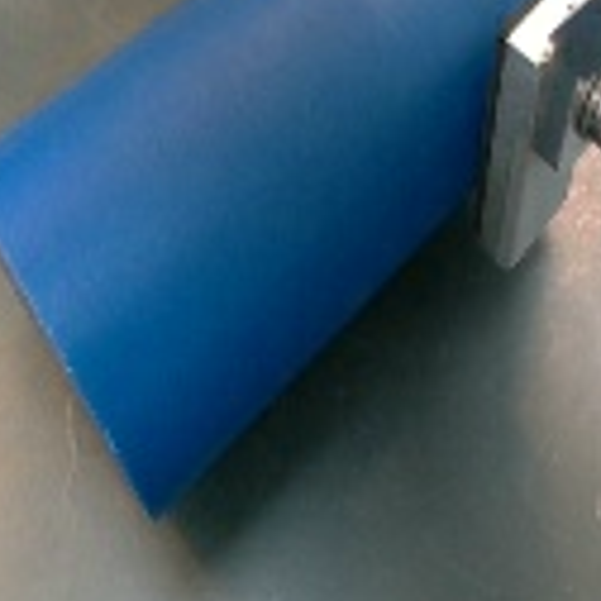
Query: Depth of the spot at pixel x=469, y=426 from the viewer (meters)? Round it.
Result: Approx. 0.13 m.
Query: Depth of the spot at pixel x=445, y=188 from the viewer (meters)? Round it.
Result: Approx. 0.13 m.
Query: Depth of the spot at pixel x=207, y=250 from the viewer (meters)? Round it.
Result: Approx. 0.11 m.
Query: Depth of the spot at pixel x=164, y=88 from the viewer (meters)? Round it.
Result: Approx. 0.12 m.
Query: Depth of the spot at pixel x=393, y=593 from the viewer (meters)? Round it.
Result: Approx. 0.12 m.
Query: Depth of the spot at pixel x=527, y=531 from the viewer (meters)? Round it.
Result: Approx. 0.12 m.
